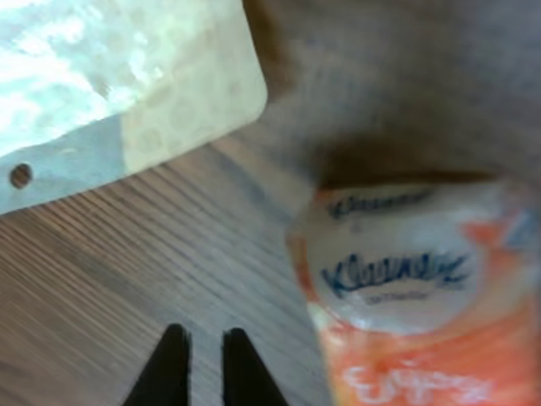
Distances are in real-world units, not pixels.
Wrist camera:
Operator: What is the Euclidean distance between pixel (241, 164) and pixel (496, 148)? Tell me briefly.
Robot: Roughly 7cm.
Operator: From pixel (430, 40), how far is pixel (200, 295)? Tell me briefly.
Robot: approx 11cm
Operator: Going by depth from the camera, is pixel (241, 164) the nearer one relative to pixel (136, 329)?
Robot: yes
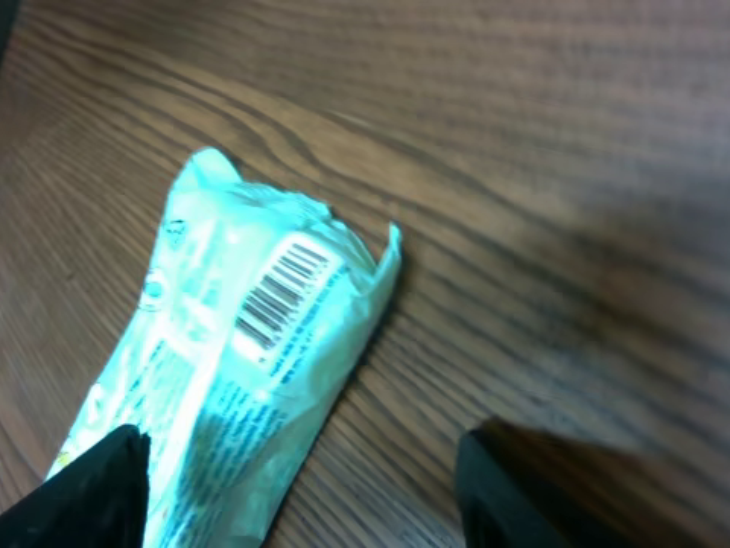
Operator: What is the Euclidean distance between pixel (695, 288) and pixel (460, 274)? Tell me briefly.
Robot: Roughly 4cm.
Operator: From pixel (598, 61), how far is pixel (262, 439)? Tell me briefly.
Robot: approx 11cm
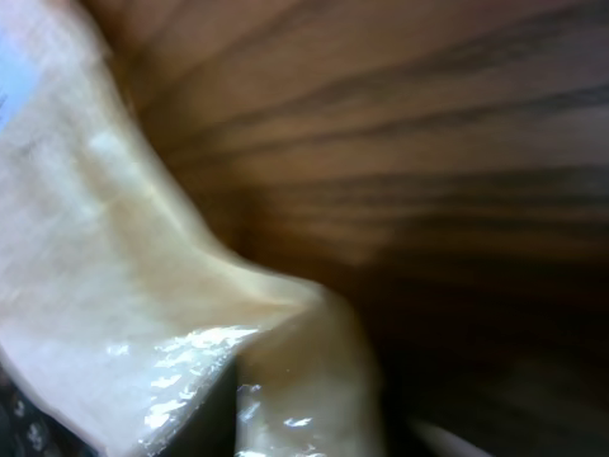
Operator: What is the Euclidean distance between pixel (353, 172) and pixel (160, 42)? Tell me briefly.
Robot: Roughly 7cm.
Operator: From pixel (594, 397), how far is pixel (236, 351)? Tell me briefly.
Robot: approx 7cm
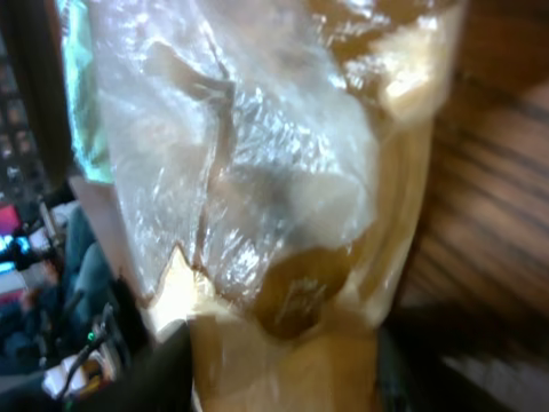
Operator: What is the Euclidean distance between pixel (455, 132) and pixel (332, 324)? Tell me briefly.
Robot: Roughly 5cm.
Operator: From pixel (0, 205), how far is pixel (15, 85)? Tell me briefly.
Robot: approx 15cm
